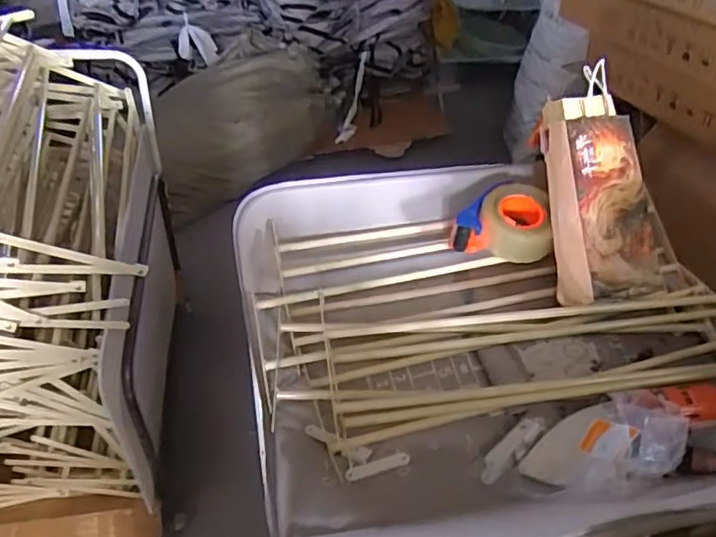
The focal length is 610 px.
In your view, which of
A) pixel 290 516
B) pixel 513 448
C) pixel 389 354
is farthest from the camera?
pixel 389 354

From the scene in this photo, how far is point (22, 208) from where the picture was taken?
5.551 ft

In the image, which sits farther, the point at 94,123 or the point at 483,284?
the point at 94,123

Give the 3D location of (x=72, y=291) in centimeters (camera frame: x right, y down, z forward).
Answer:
(-47.9, 3.9, 101.5)

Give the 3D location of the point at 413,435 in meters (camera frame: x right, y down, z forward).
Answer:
(0.078, 0.233, 0.848)

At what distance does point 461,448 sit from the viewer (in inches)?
33.54

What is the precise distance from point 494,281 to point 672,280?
31.2 cm

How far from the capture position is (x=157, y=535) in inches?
56.50

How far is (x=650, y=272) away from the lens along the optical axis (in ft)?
3.182

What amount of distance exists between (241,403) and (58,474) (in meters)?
0.712

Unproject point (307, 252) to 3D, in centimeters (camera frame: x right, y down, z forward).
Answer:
(-8.7, -2.8, 105.5)

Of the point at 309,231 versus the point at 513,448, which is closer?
the point at 513,448

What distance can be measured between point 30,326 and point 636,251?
1.010 meters

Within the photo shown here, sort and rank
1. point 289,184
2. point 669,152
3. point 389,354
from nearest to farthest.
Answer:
point 389,354
point 289,184
point 669,152

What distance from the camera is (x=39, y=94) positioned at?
1.562 metres

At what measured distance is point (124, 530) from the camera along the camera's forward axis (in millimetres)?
1419

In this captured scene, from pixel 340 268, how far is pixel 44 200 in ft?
3.547

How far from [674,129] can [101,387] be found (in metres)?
1.344

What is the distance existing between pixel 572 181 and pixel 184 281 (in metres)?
1.513

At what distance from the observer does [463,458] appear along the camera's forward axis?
2.753ft

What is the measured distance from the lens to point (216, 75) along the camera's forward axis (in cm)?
268.8

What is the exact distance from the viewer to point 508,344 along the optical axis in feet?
3.262

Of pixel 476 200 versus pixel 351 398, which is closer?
pixel 351 398
